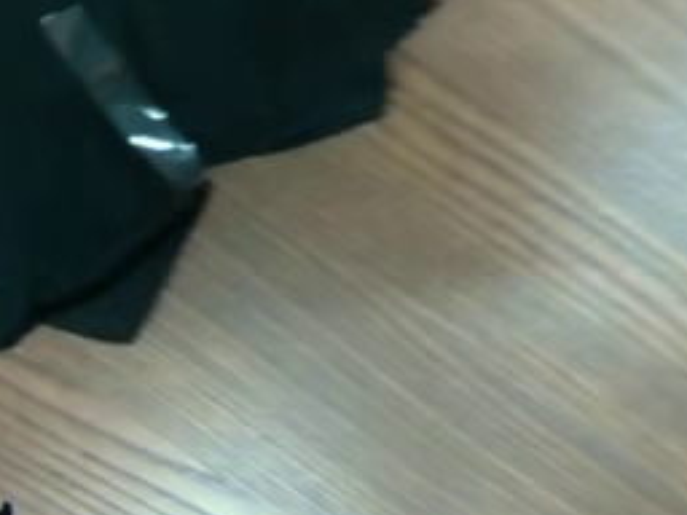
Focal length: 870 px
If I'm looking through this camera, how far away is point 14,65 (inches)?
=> 11.7in.
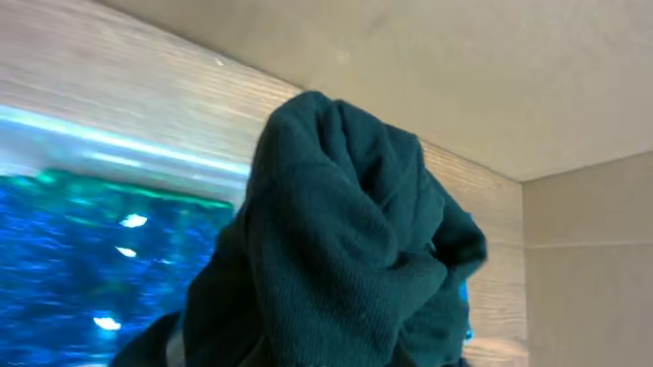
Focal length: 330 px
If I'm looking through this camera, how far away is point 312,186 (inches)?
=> 3.1in.
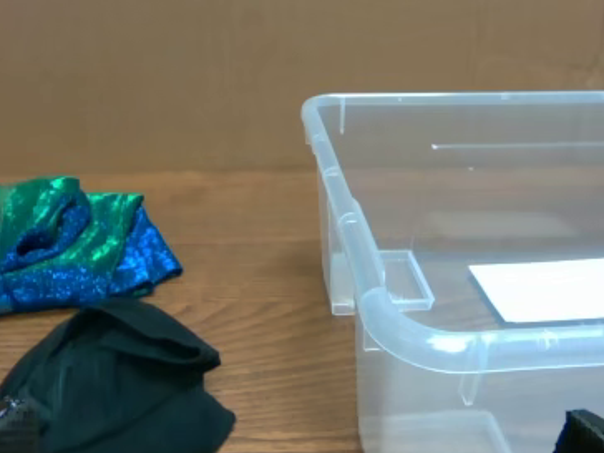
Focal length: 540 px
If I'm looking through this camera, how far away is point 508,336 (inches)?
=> 6.6in.
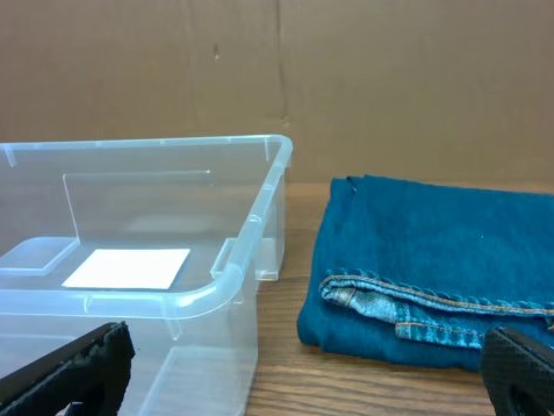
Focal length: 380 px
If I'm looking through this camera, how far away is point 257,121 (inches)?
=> 24.2in.
